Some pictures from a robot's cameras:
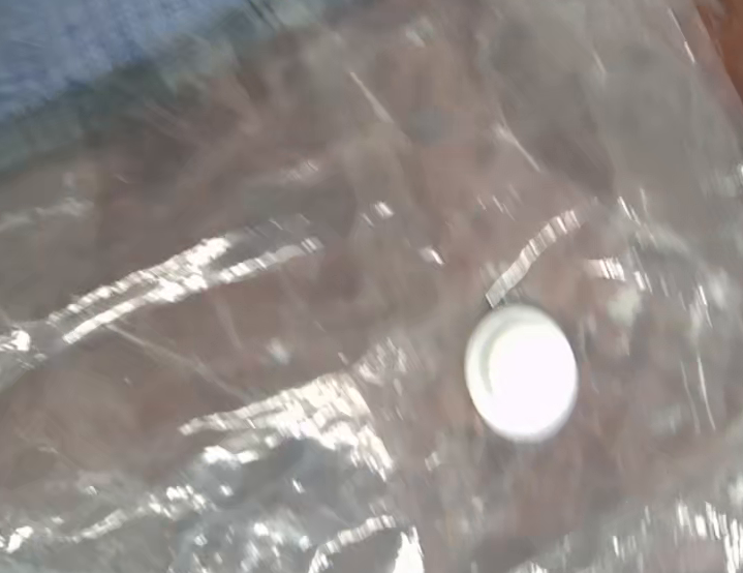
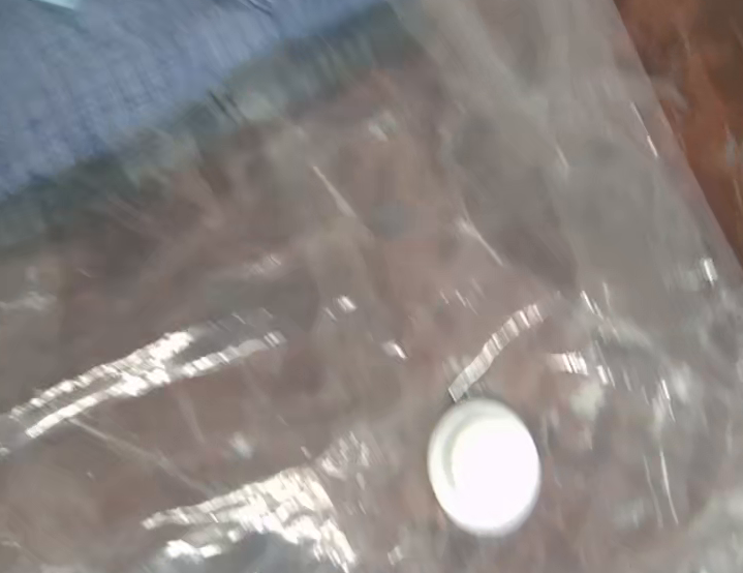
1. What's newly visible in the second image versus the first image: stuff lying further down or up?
up
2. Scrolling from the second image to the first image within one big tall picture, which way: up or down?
down
